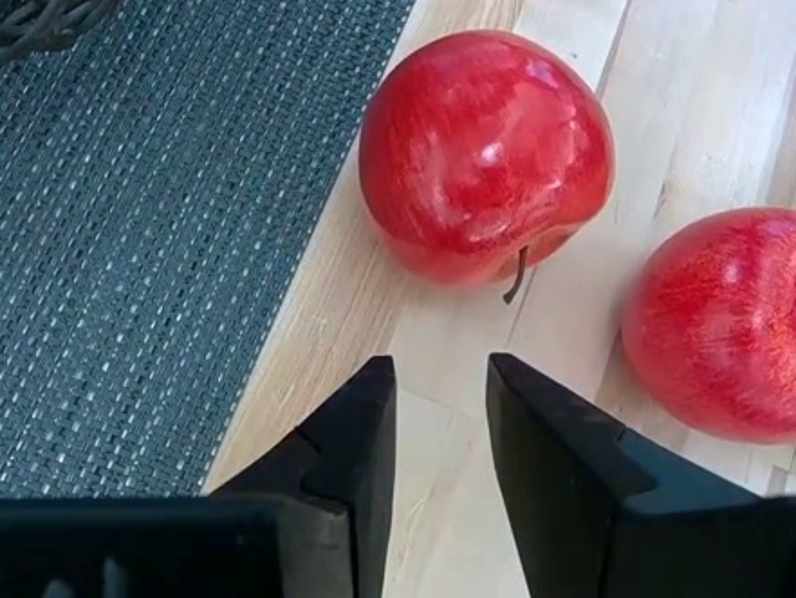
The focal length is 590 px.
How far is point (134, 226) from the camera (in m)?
0.204
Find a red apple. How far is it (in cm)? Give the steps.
Pixel: (486, 154)
Endpoints: (389, 249), (568, 66)
Size in pixels = √((568 − 389)² + (249 − 66)²) = 256 px
Actual size ≈ 7.9 cm
Depth = focal length × actual size ÷ size in pixels = 590 × 7.9 ÷ 256 = 18.2 cm
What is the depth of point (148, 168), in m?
0.207
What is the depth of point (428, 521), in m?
0.215
